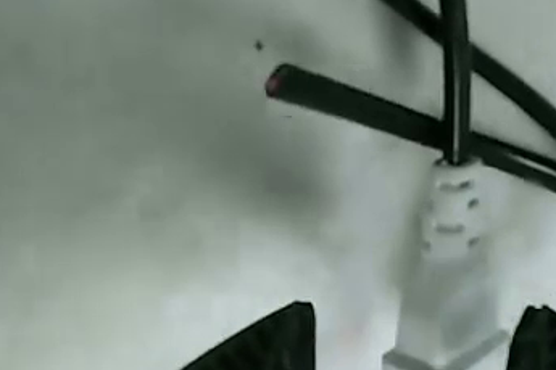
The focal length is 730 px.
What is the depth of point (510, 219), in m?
0.16
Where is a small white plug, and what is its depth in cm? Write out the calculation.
Location: (448, 330)
Endpoints: (403, 293), (498, 318)
Size in the image = sqrt((498 - 403)**2 + (318 - 293)**2) = 98 px
Physical size ~ 2.1 cm
Distance = focal length * physical size / size in the image = 730 * 2.1 / 98 = 15.6 cm
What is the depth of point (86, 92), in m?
0.14
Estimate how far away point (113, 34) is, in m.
0.14
